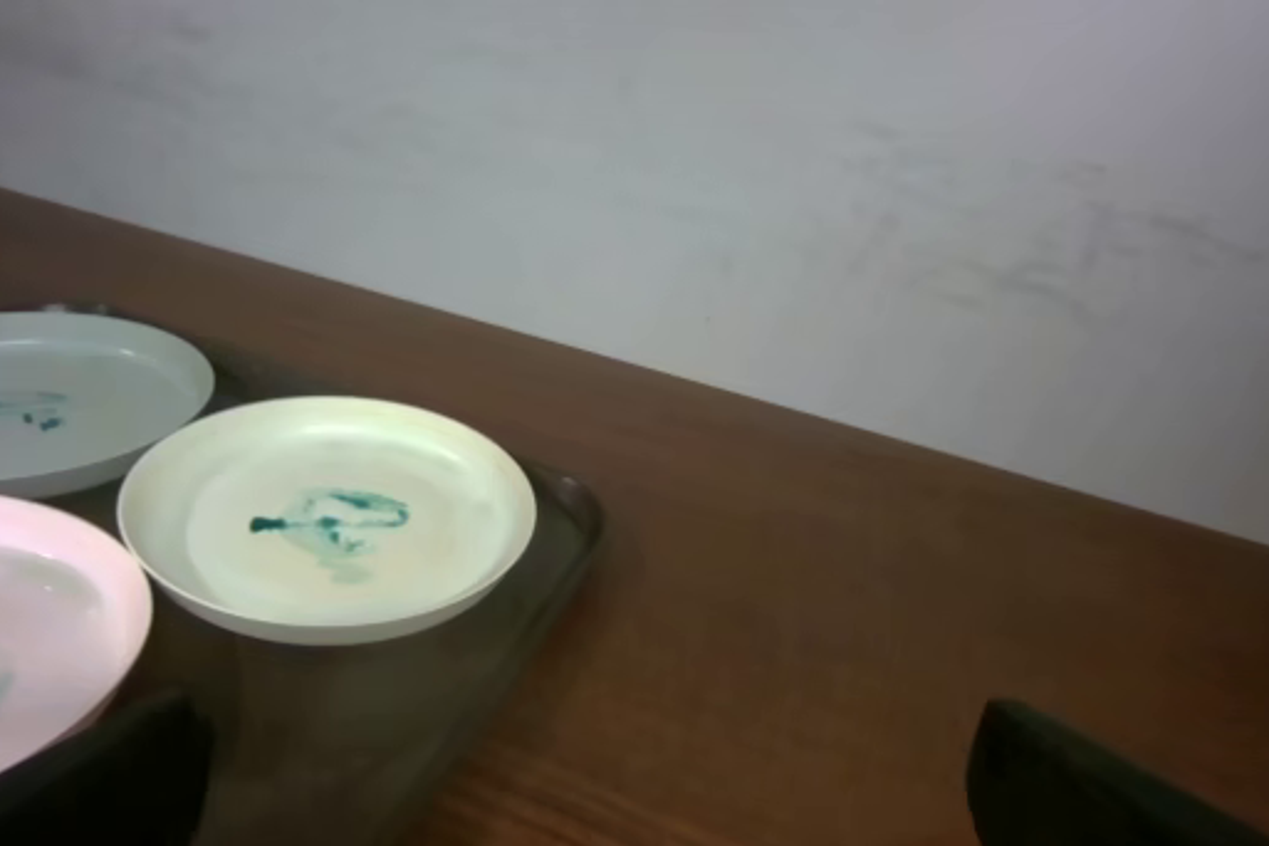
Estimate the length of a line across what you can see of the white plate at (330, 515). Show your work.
Actual size ~ 18.3 cm
Edge pixels: (119, 520), (533, 520)
Size in pixels = 533 - 119 = 414 px
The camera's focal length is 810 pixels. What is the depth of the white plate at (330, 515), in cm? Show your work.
Depth = focal length * actual size / size in pixels = 810 * 18.3 / 414 = 35.8 cm
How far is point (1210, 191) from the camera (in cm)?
48.1
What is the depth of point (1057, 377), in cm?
55.0
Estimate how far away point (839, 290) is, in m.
0.569
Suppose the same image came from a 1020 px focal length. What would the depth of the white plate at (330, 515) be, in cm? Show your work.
Depth = focal length * actual size / size in pixels = 1020 * 18.3 / 414 = 45.1 cm
